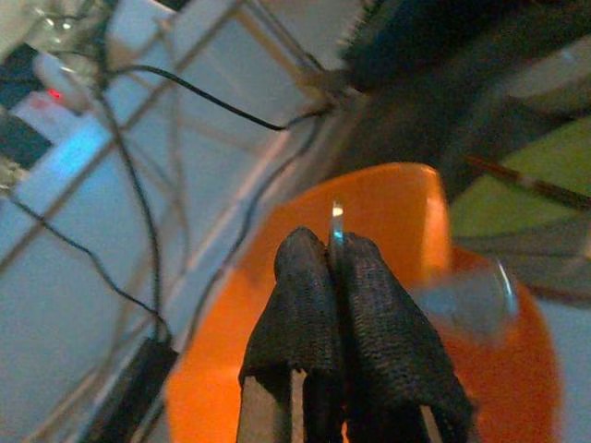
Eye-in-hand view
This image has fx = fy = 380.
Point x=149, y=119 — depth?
Somewhere near 0.441 m.

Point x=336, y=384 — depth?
Somewhere near 0.058 m.

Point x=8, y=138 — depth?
Somewhere near 0.401 m.

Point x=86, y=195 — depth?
Somewhere near 0.406 m.

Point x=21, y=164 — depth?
Somewhere near 0.400 m.

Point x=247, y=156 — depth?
Somewhere near 0.524 m.

